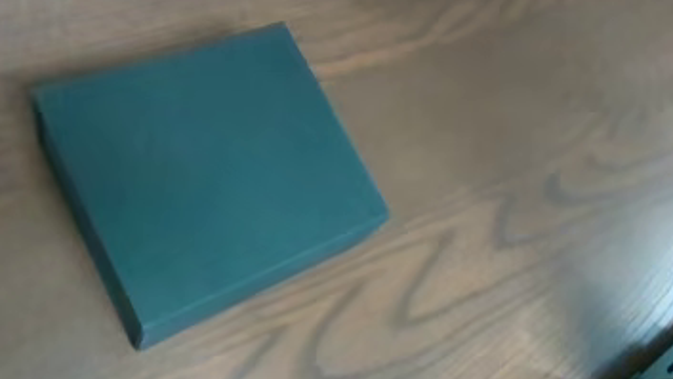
Query: how much farther is the spot at pixel (534, 208) compared to the spot at pixel (145, 71)
Measure in m. Reply in plain English.
Result: The spot at pixel (534, 208) is farther by 0.194m.
Query: Depth reading at the spot at pixel (641, 75)? Measure in m. Reply in plain English.
Result: I'd say 0.784m.
Query: Tell me how far into the scene the spot at pixel (136, 336) sits, measured from the camera. Measure in m. Reply in plain English.
Result: Somewhere near 0.412m.
Query: Camera distance of the spot at pixel (431, 149)? Measure in m. Reply in plain English.
Result: Roughly 0.620m.
Query: For this image, determine the depth of the spot at pixel (670, 370). Measure in m. Reply in plain English.
Result: The depth is 0.593m.
